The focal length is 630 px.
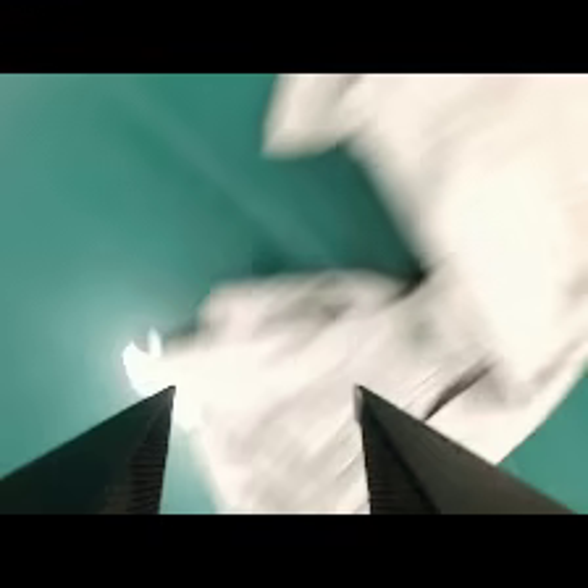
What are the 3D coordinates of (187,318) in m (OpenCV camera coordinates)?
(-0.051, 0.009, 0.376)

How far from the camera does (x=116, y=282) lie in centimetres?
38.0

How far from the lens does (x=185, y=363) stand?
1.230ft

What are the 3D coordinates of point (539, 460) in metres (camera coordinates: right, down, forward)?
(0.173, 0.102, 0.411)

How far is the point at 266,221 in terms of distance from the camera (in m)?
0.378

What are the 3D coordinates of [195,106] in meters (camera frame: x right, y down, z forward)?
(-0.048, -0.120, 0.382)

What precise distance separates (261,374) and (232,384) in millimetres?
18

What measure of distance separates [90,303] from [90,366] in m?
0.038

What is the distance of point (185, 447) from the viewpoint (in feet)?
1.269

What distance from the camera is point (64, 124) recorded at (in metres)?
0.388

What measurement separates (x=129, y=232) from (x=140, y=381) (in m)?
0.091

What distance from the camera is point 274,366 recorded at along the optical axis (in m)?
0.370

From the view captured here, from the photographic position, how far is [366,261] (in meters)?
0.369

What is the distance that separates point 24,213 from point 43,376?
100 millimetres

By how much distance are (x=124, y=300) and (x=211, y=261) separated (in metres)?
0.057

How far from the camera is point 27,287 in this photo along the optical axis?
38.4cm

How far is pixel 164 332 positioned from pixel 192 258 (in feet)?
0.156

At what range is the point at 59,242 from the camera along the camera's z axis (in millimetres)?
383
